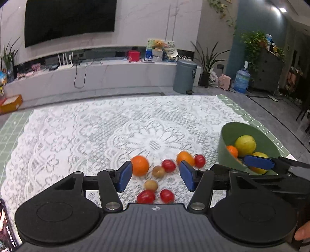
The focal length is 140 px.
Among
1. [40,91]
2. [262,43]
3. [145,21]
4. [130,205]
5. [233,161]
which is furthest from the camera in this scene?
[262,43]

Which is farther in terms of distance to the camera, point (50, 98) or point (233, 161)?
point (50, 98)

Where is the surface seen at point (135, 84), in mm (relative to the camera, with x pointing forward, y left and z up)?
(1737, 245, 560)

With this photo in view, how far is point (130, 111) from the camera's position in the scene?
1.687ft

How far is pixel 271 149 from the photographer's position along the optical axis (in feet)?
1.03

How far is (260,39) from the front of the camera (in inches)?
69.46

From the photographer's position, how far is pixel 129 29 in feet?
4.88

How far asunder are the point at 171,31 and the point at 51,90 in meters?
1.74

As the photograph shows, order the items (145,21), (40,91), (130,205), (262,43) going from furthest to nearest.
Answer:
(262,43), (145,21), (40,91), (130,205)

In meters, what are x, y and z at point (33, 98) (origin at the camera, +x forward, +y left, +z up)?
(1.334, 1.574, 0.401)

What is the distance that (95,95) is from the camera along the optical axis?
1.51 metres

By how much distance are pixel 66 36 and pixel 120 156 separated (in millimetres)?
1760

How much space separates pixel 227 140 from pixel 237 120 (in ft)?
0.82

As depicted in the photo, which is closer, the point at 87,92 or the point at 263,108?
the point at 87,92

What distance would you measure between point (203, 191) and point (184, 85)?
1.76 m

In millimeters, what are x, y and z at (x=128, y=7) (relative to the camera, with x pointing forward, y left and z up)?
(1287, 330, 1506)

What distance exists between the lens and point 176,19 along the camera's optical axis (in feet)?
5.09

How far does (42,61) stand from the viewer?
1.33m

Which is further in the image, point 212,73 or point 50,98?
point 212,73

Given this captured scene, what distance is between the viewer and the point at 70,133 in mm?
383

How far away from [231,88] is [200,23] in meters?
1.27

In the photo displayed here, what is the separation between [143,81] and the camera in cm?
173.7

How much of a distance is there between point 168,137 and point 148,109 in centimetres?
15.9
